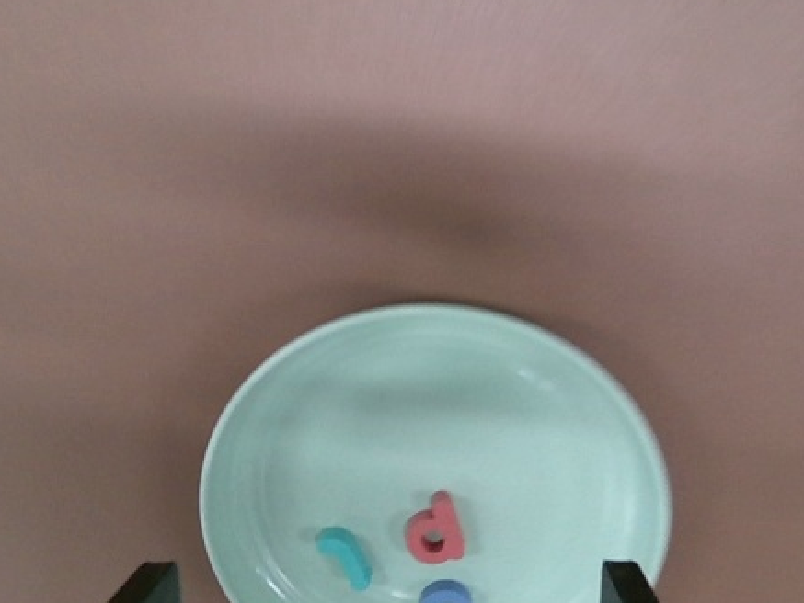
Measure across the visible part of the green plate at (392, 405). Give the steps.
True size ~ 19.7 cm
Edges: (201, 506), (668, 506)
Apparent size = 668 - 201 = 467 px
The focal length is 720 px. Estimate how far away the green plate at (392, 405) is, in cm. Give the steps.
Depth = focal length * true size / apparent size = 720 * 19.7 / 467 = 30.4 cm
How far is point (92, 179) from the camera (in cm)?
28.8
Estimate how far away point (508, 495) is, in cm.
31.9
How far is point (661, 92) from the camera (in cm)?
26.9
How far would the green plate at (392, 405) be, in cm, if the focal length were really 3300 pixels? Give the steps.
Depth = focal length * true size / apparent size = 3300 * 19.7 / 467 = 139.2 cm
